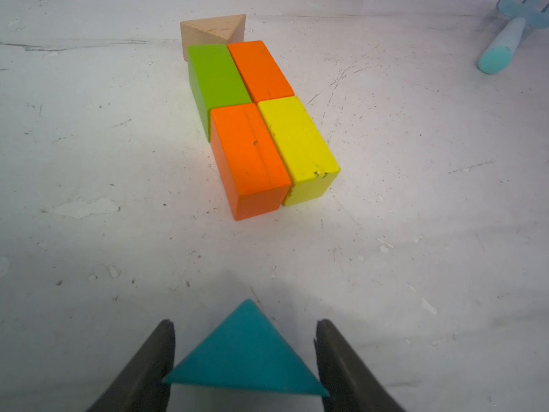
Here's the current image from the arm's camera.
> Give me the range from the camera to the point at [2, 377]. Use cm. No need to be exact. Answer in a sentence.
The range from the camera to the point at [2, 377] is 8 cm.
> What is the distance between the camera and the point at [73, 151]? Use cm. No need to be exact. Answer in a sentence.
The point at [73, 151] sits 13 cm from the camera.
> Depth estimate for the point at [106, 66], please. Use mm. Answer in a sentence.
Along the camera's viewing axis, the point at [106, 66] is 172 mm out.
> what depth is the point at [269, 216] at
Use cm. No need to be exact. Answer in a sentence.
Relative to the camera, the point at [269, 216] sits at a depth of 15 cm.
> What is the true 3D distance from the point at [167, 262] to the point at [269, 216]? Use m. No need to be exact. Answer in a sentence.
From the point at [167, 262] to the point at [269, 216] it is 0.07 m.
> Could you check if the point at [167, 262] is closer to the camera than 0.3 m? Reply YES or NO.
YES.
